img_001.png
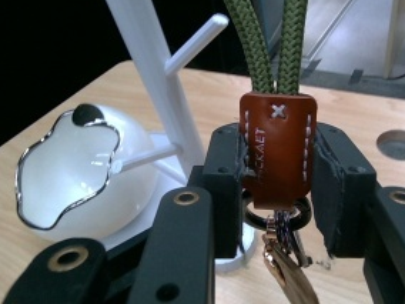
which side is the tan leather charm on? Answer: right
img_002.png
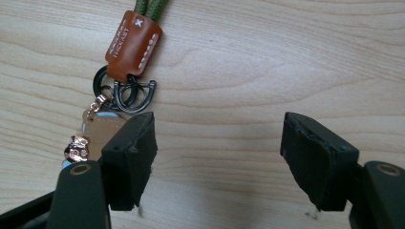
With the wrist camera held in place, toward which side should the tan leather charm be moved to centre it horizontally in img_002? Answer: right
